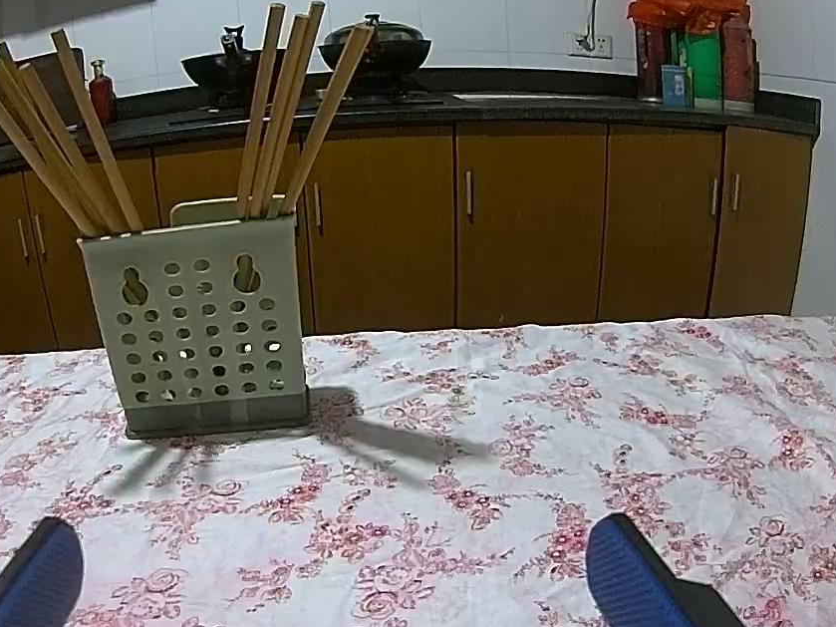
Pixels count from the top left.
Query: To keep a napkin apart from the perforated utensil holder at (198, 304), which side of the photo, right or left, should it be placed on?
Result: right
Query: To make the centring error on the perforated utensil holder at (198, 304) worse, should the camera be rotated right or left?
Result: right
